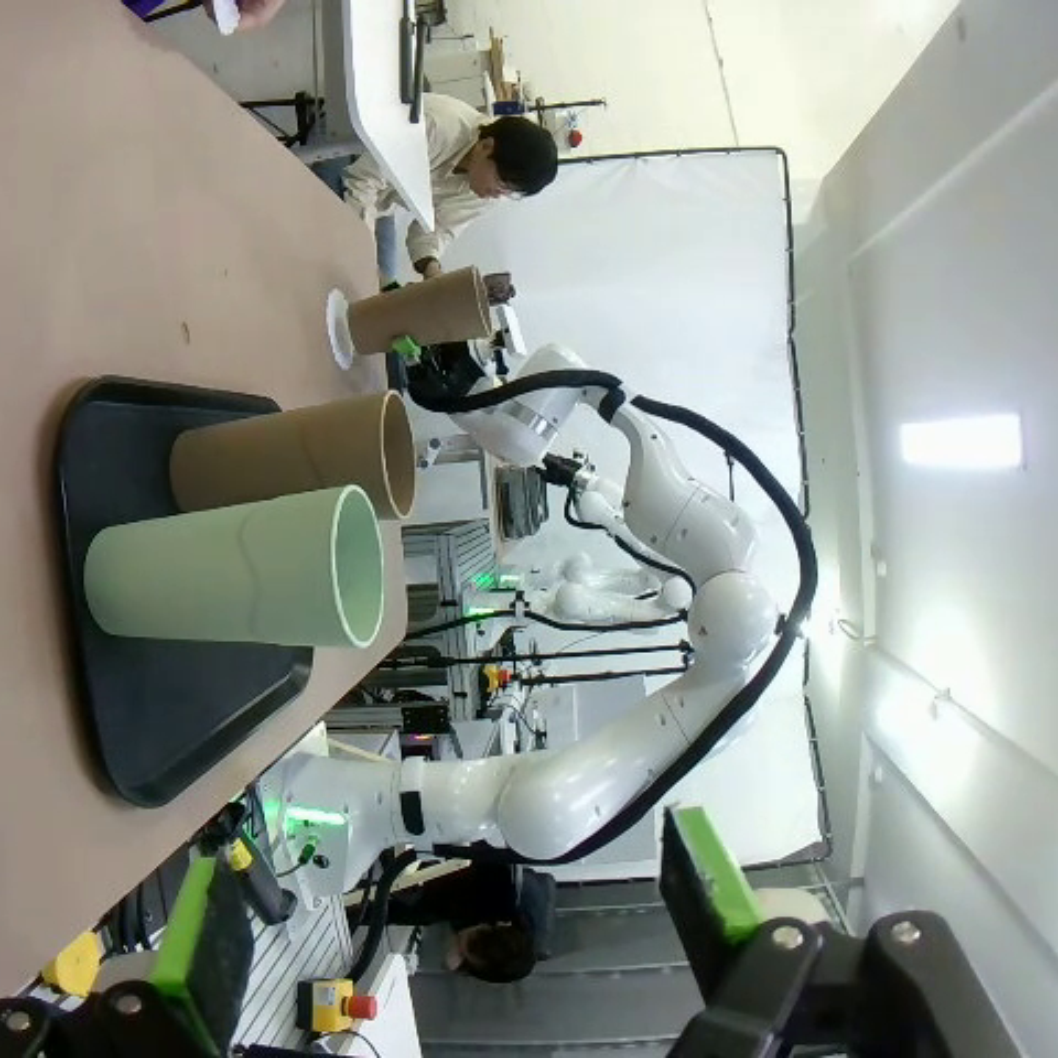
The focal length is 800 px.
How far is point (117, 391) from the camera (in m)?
0.449
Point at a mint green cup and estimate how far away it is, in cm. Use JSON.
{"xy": [236, 578], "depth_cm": 39.2}
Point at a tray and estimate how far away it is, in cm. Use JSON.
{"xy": [126, 715], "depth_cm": 45.4}
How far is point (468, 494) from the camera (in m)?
2.933
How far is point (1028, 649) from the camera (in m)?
2.313
